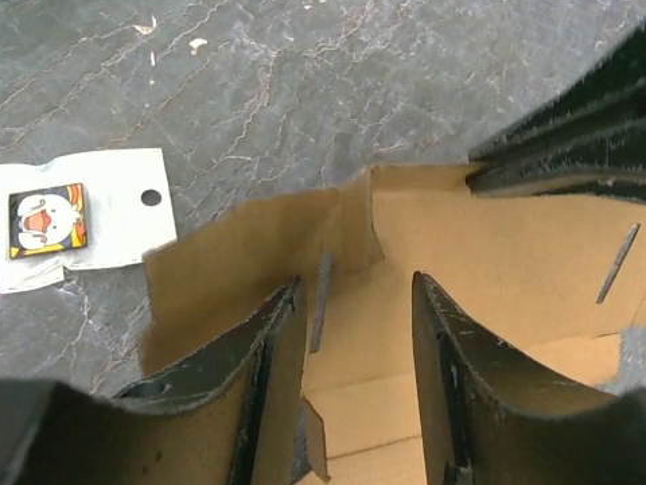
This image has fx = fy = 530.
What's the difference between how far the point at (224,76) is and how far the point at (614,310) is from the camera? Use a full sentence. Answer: Along the optical axis, the point at (224,76) lies beyond the point at (614,310) by 4.3 centimetres.
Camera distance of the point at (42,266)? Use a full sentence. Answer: The image puts the point at (42,266) at a depth of 20.2 centimetres.
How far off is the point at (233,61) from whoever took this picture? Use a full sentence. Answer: Looking through the camera, the point at (233,61) is about 25.8 centimetres away.
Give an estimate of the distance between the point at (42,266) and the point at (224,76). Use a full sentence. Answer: In the real scene, the point at (42,266) and the point at (224,76) are separated by 11.7 centimetres, point to point.
